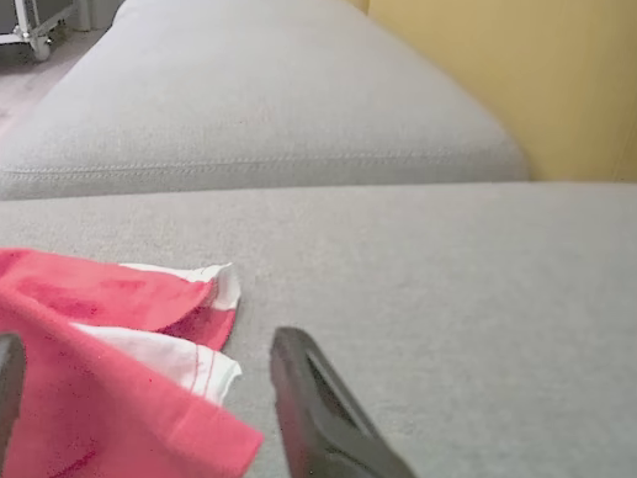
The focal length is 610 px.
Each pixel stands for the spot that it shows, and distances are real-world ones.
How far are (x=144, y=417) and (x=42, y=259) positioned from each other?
13.9cm

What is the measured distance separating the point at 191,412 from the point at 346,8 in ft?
4.029

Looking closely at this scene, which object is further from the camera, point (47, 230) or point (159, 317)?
point (47, 230)

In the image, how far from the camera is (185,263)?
313 mm

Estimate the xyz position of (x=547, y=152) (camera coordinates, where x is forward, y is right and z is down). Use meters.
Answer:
(0.679, 0.212, -0.081)

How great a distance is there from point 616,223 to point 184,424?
0.325 meters

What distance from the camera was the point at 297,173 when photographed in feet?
1.993

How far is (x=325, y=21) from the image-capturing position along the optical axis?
3.617 feet

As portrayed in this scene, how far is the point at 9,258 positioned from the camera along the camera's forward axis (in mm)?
257

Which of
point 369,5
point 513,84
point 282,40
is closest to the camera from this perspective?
point 513,84

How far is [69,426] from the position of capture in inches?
6.09

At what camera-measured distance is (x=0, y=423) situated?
0.081 metres

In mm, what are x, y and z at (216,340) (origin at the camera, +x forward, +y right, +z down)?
(249, -41, 42)

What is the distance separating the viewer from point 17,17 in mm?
2324

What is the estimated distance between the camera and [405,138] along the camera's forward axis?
2.090 feet

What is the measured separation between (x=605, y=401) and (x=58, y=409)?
19.8cm

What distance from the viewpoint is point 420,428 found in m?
0.226

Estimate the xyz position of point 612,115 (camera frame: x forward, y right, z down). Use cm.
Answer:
(61.2, 24.0, -10.2)

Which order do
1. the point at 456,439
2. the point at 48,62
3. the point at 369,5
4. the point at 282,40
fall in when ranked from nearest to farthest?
the point at 456,439 → the point at 282,40 → the point at 369,5 → the point at 48,62

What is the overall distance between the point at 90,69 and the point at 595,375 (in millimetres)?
794

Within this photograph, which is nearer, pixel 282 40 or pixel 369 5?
pixel 282 40

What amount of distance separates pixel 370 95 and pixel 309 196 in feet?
1.034
